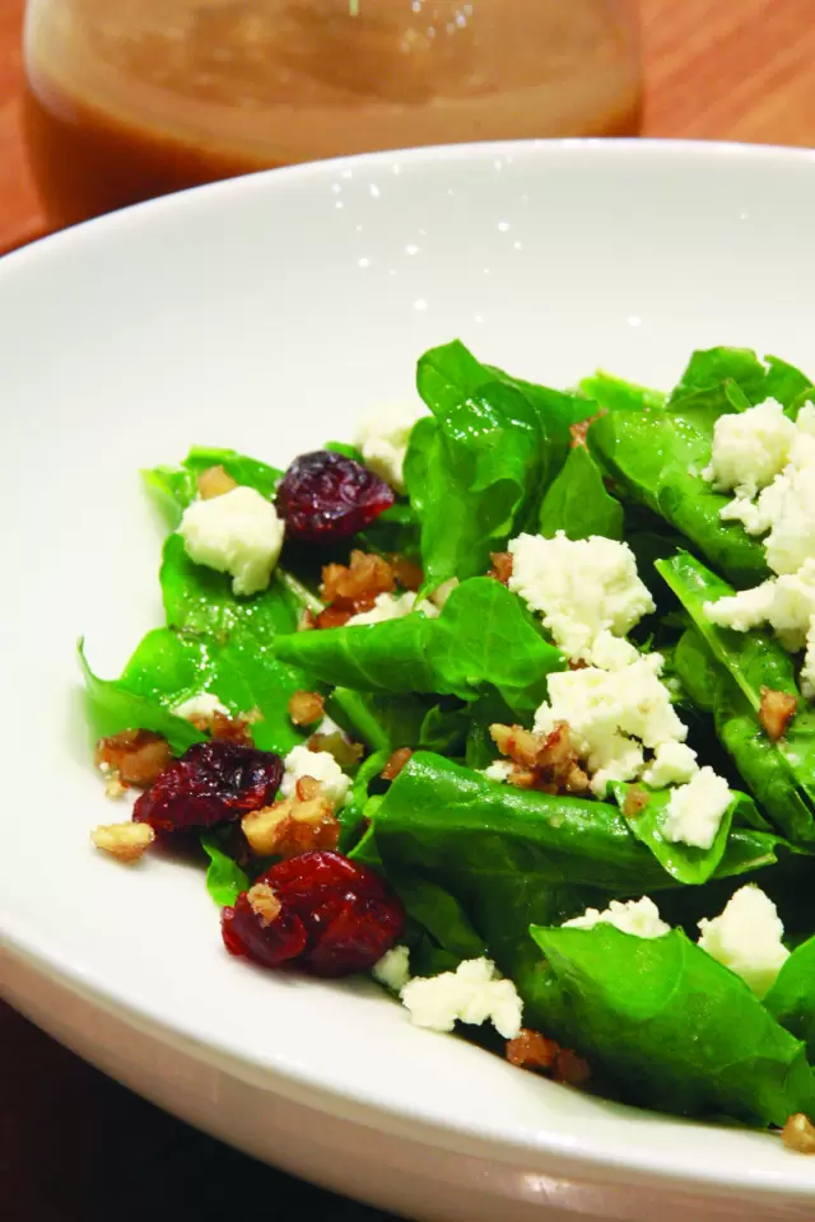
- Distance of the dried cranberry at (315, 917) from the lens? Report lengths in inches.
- about 8.5 in
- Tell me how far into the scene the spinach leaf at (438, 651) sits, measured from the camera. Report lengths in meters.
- about 0.237 m
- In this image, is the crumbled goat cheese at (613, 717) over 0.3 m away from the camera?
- nope
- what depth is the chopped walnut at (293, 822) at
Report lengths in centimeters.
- about 23.2 cm
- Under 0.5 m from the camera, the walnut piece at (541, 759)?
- yep
